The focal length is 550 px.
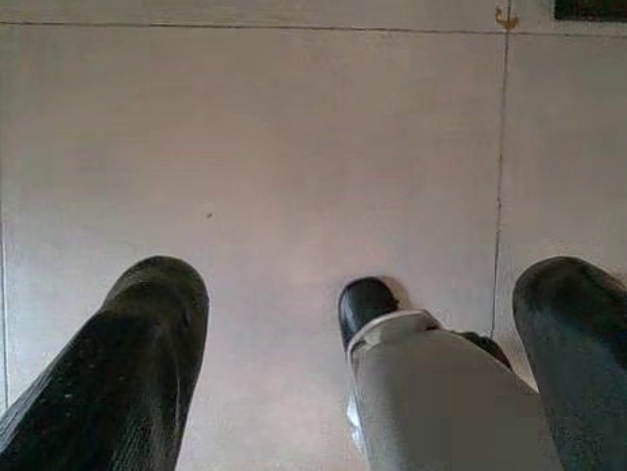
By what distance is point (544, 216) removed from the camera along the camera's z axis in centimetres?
61.3

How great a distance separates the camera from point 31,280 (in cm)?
64.1

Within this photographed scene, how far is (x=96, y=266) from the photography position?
2.087ft

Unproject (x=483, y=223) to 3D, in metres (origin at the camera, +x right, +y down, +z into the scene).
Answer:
(0.192, -0.014, 0.615)

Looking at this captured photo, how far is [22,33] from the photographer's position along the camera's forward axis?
627 mm

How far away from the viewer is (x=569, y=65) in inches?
23.81

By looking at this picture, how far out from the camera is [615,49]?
60.2cm

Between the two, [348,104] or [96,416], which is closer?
[96,416]

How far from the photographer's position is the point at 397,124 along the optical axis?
2.011 ft

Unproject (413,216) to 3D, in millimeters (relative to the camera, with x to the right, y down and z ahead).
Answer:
(113, -21, 617)

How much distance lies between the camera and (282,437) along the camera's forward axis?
632mm

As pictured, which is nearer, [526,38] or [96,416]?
[96,416]

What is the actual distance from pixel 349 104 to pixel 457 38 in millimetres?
139

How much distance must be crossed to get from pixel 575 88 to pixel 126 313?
2.100 feet

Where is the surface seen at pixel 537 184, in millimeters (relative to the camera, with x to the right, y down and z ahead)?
(252, -58, 611)

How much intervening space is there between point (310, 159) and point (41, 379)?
1.838 feet

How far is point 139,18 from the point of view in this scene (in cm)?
62.0

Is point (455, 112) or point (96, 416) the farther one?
point (455, 112)

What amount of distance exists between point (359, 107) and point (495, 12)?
18.1 centimetres

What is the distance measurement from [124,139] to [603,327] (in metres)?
0.619

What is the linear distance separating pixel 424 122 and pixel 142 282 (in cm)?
56.1
